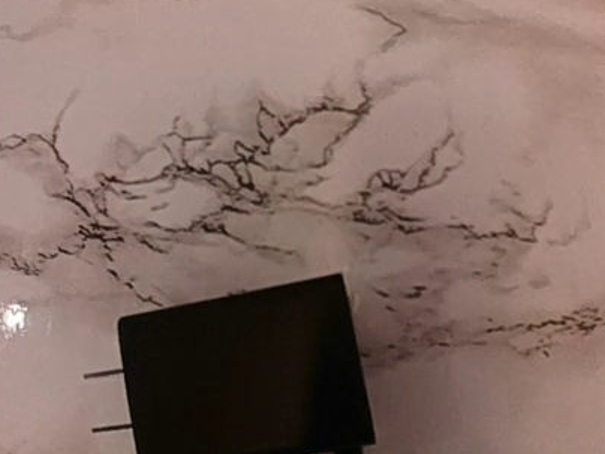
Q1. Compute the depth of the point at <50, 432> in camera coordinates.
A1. The point at <50, 432> sits about 12.2cm away.

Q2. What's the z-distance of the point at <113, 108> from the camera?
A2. About 14.7cm from the camera.

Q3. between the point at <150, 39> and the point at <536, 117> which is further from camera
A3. The point at <150, 39> is farther.

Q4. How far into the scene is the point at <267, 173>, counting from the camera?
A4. Depth: 13.5cm.

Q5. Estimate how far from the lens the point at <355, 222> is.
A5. 12.9cm, roughly.

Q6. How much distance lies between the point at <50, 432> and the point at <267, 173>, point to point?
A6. I get 9.3cm.

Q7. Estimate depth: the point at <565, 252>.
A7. It's roughly 12.1cm from the lens.

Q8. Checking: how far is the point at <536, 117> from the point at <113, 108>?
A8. Straight line: 12.3cm.

